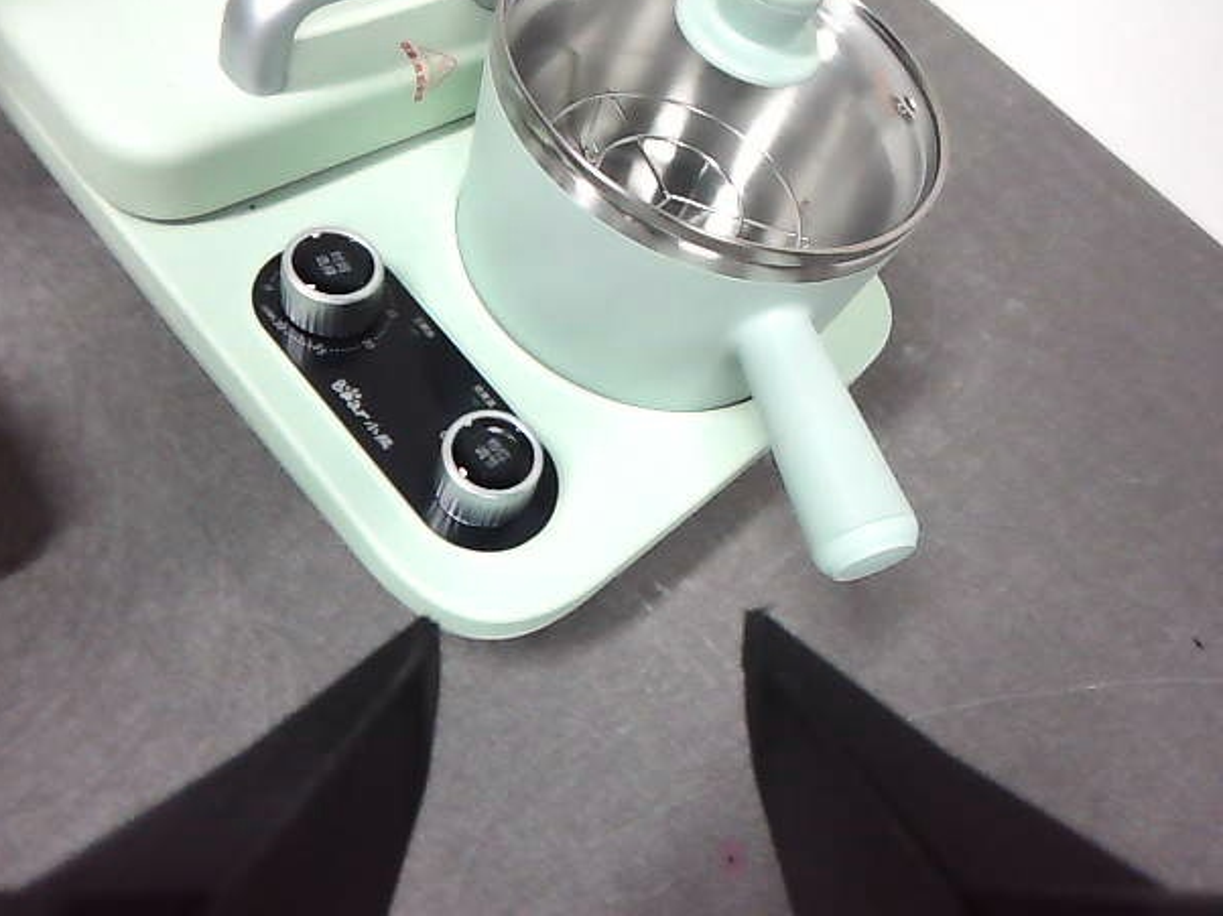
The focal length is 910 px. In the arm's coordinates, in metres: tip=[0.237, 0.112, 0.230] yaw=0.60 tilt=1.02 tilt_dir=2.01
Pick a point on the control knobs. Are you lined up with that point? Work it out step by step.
Control knobs: at (492, 458)
Going straight down, the gripper lands at: (415, 902)
Offset right in the picture ≈ 0.002 m
Offset up in the picture ≈ 0.114 m
Picture right, in the arm's axes = (cos(yaw), sin(yaw)) = (cos(0.60), sin(0.60)) = (0.825, 0.565)
Picture up, in the arm's axes = (-sin(yaw), cos(yaw)) = (-0.565, 0.825)
Move = offset right × picture right + offset up × picture up = 0.002 × (0.825, 0.565) + 0.114 × (-0.565, 0.825) = (-0.063, 0.095) m
Goal = tip + move = (0.237, 0.112) + (-0.063, 0.095) = (0.174, 0.207) m
Length of the move = √((-0.063)² + 0.095²) = 0.114 m
Lined up (within 0.02 m)? 0.114 ≥ 0.02, so no
